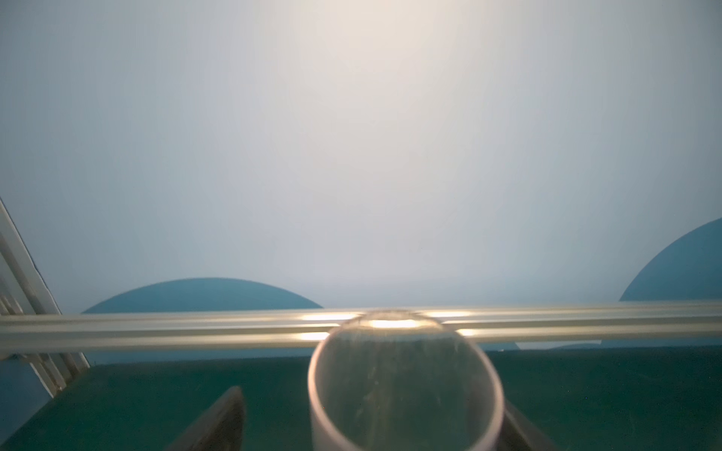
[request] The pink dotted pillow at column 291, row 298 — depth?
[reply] I don't see the pink dotted pillow anywhere in the frame.
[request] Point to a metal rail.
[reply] column 156, row 326
